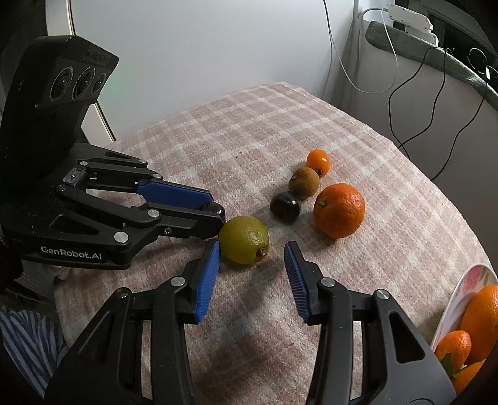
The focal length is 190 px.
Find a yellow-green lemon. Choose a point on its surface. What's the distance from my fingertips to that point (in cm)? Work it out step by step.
Where the fingertips would meet: pixel (251, 249), depth ~ 12.9 cm
Yellow-green lemon: pixel (244, 239), depth ~ 11.6 cm
Forward = object depth - fingertip depth = 11.6 - 12.9 = -1.3 cm
Right of the fingertips ~ -0.5 cm
Down from the fingertips ~ -1.0 cm
Distance = sqrt(forward**2 + right**2 + down**2) = sqrt((-1.3)**2 + (-0.5)**2 + (-1.0)**2) = 1.7 cm
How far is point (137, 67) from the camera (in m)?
0.206
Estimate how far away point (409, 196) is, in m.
0.156
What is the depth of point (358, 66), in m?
0.393
